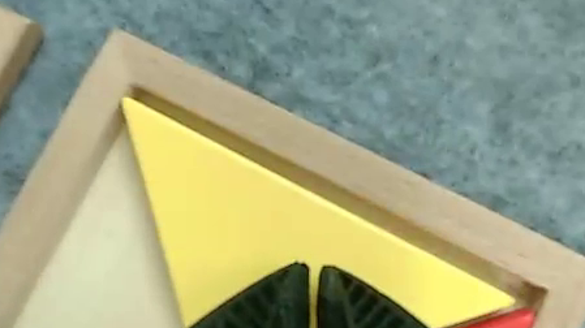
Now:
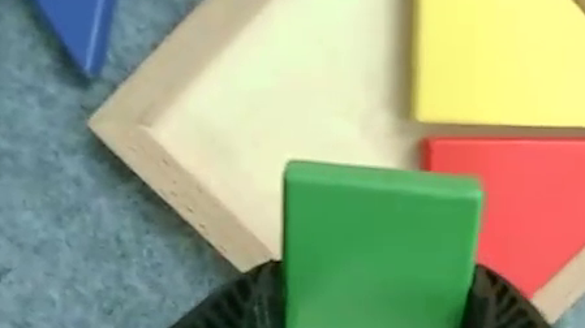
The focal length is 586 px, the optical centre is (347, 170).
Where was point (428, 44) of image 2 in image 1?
[195, 309]
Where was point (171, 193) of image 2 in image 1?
out of view
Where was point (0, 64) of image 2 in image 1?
out of view
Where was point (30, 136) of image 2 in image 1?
out of view
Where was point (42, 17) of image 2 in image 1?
out of view
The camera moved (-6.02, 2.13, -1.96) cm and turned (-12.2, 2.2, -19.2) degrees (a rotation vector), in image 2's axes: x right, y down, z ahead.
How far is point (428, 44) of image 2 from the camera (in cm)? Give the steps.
In image 1: (195, 309)
Lens distortion: small
Corrected for the turn = (195, 309) rotated by (12.2, -2.2, 19.2) degrees = (157, 124)
Disparity in x = 157 − 428 = -271 px
Pixels from centre = 157 − 347 = -190 px
Depth = (focal length × move right − pixels from centre × move ahead) / disparity = (586 × (-6.02) − (-190) × (-1.96)) / (-271) = (-3527.72 − 372.4) / (-271) = -3900.12 / (-271) = 14.4 cm
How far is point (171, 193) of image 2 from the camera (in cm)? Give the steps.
In image 1: out of view, so can't triangulate
Depth by eye ≈ 14.6 cm
